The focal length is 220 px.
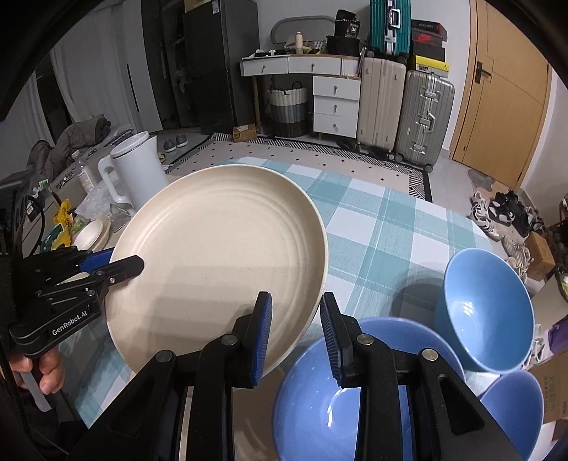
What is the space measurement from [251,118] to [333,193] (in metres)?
2.10

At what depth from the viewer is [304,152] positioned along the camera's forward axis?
1703 mm

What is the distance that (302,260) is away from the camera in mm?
164

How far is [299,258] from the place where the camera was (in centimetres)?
16.6

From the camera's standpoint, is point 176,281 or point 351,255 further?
point 351,255

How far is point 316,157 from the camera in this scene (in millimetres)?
1641

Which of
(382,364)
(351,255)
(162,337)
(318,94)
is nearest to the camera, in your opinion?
(382,364)

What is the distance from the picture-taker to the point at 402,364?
6.6 cm

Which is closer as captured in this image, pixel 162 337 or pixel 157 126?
pixel 162 337

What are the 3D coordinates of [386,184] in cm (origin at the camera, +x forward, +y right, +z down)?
(138.4, 64.7, -41.9)

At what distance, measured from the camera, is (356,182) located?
1.626 ft

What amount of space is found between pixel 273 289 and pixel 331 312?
2.88 inches

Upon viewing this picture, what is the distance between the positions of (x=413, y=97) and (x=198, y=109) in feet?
7.38

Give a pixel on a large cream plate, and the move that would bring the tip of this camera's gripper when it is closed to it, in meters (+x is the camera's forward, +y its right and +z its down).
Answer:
[220,262], offset (0.046, -0.063, -0.021)

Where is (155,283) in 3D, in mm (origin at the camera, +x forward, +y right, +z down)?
(169, -128, 36)

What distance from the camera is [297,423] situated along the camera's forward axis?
5.98 inches

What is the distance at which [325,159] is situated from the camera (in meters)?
1.61

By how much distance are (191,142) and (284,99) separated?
1149 mm

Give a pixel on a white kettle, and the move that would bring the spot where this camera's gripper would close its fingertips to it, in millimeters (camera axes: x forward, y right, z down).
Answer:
(136,170), offset (373, -478, -261)
